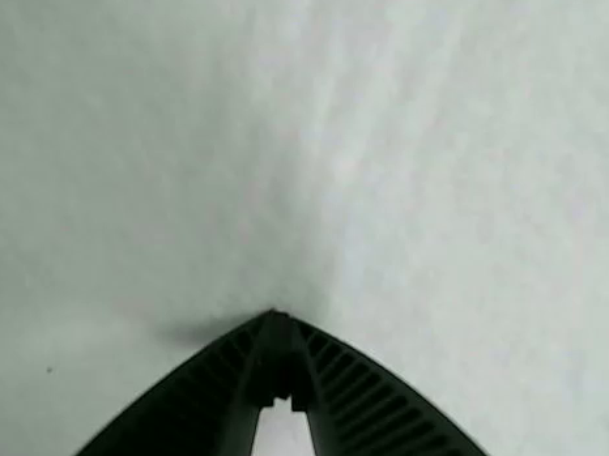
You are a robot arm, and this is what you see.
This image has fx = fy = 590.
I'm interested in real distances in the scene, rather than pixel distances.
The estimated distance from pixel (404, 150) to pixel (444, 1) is 2.6 centimeters.
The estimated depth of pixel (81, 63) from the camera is 10.8 centimeters.
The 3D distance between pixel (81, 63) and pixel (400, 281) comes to 7.2 centimeters.
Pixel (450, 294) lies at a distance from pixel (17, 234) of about 8.6 centimeters.
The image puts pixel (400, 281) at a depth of 11.7 centimeters.
